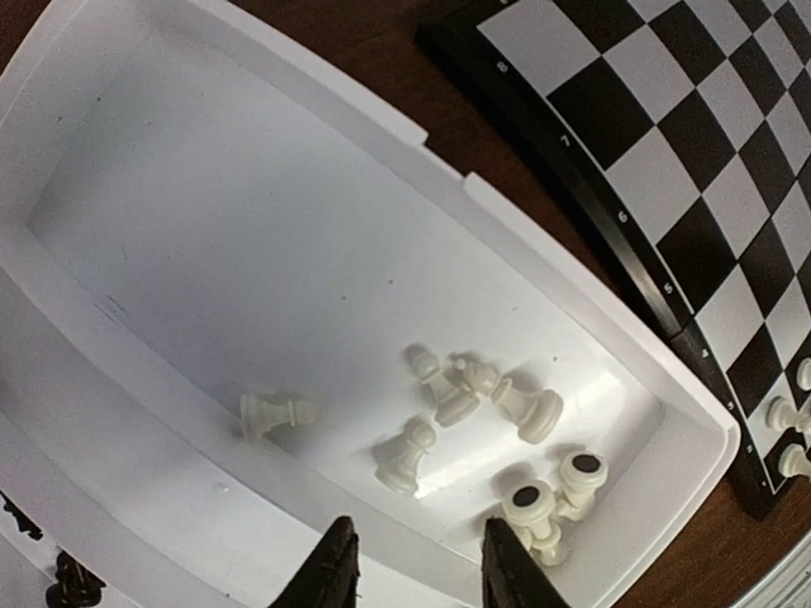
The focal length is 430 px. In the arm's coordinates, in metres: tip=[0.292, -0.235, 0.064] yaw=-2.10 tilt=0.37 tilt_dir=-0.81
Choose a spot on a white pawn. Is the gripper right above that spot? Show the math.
White pawn: at (398, 474)
Spot straight below the gripper: (407, 468)
Error right in the image ≈ -0.003 m
Error up in the image ≈ -0.002 m
Image right, in the arm's axes = (cos(yaw), sin(yaw)) = (cos(-2.10), sin(-2.10)) = (-0.505, -0.863)
Image up, in the arm's axes = (-sin(yaw), cos(yaw)) = (0.863, -0.505)
Move = error right * image right + error up * image up = -0.003 * (-0.505, -0.863) + (-0.002) * (0.863, -0.505) = (0.000, 0.004) m
Goal = tip + move = (0.292, -0.235) + (0.000, 0.004) = (0.292, -0.231) m
Length of the move = sqrt(0.000^2 + 0.004^2) = 0.004 m
Lined up (within 0.02 m)? 0.004 < 0.02, so yes
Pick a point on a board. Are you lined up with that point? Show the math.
Board: at (660, 113)
Spot straight below the gripper: (407, 468)
Error right in the image ≈ 0.092 m
Error up in the image ≈ 0.124 m
Image right, in the arm's axes = (cos(yaw), sin(yaw)) = (cos(-2.10), sin(-2.10)) = (-0.505, -0.863)
Image up, in the arm's axes = (-sin(yaw), cos(yaw)) = (0.863, -0.505)
Move = error right * image right + error up * image up = 0.092 * (-0.505, -0.863) + 0.124 * (0.863, -0.505) = (0.061, -0.142) m
Goal = tip + move = (0.292, -0.235) + (0.061, -0.142) = (0.353, -0.377) m
Length of the move = sqrt(0.061^2 + (-0.142)^2) = 0.155 m
Lined up (within 0.02 m)? 0.155 >= 0.02, so no
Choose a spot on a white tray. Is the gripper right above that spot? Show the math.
White tray: at (229, 224)
Spot straight below the gripper: (407, 468)
Error right in the image ≈ -0.059 m
Error up in the image ≈ 0.079 m
Image right, in the arm's axes = (cos(yaw), sin(yaw)) = (cos(-2.10), sin(-2.10)) = (-0.505, -0.863)
Image up, in the arm's axes = (-sin(yaw), cos(yaw)) = (0.863, -0.505)
Move = error right * image right + error up * image up = -0.059 * (-0.505, -0.863) + 0.079 * (0.863, -0.505) = (0.098, 0.011) m
Goal = tip + move = (0.292, -0.235) + (0.098, 0.011) = (0.390, -0.224) m
Length of the move = sqrt(0.098^2 + 0.011^2) = 0.099 m
Lined up (within 0.02 m)? 0.099 >= 0.02, so no
